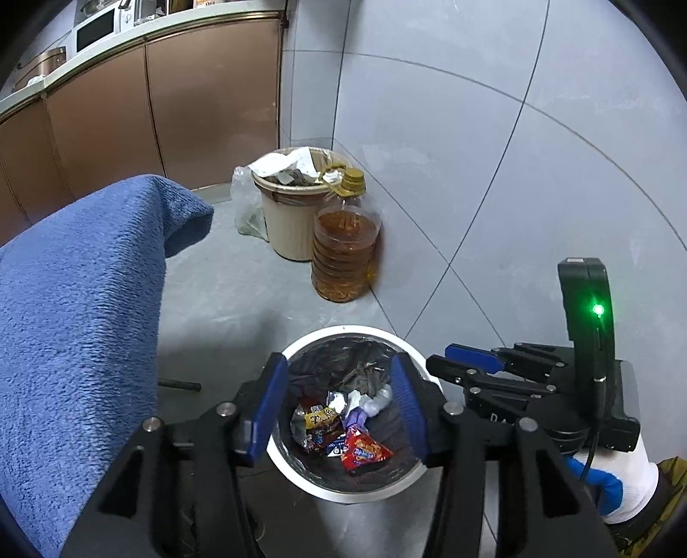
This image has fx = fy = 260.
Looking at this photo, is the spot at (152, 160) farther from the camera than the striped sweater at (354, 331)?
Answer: I don't see any striped sweater in this image.
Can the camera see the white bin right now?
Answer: Yes.
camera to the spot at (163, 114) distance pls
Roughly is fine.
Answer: About 59 cm.
